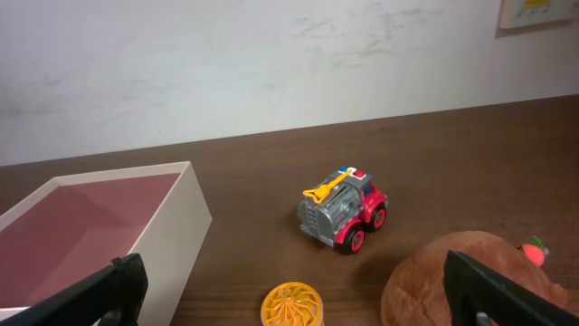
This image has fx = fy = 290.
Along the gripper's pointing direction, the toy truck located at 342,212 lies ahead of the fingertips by 17.1 cm.
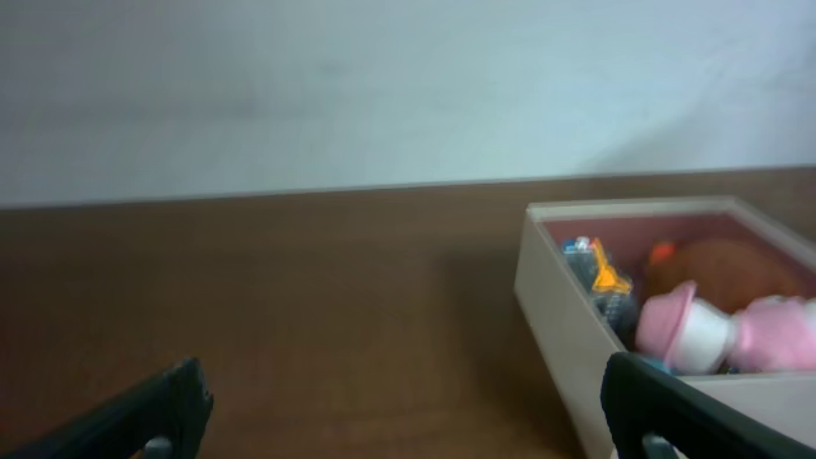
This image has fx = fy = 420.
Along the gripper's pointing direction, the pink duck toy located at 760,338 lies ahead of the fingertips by 12.2 cm.
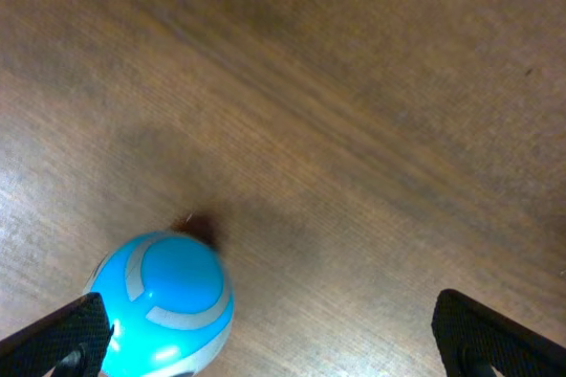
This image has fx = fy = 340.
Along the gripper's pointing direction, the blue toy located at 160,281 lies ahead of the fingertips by 2.2 cm.
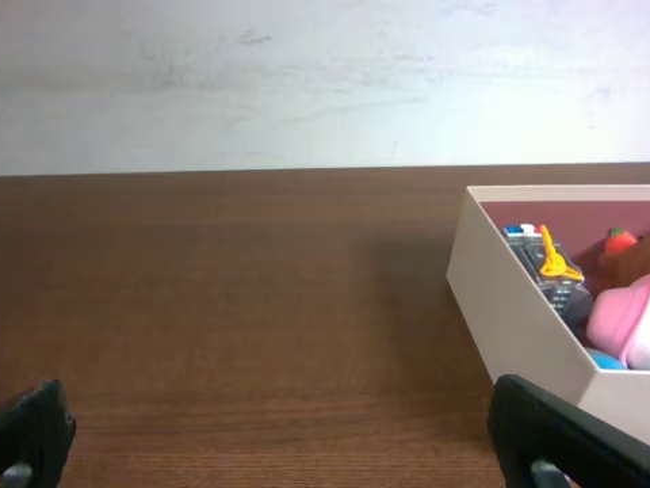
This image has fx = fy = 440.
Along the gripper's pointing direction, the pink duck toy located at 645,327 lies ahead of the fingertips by 12.9 cm.
